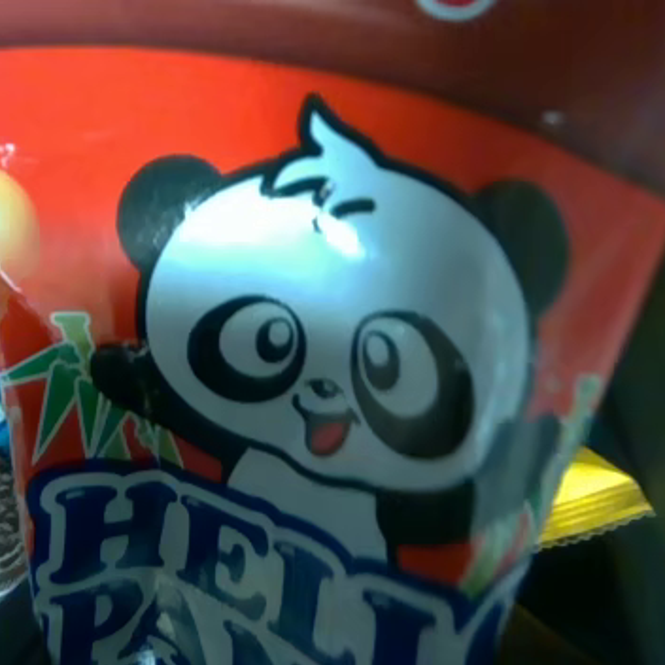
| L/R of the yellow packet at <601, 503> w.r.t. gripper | right |
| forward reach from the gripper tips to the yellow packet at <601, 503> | 5cm |
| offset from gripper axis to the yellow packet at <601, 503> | right by 9cm, down by 3cm |
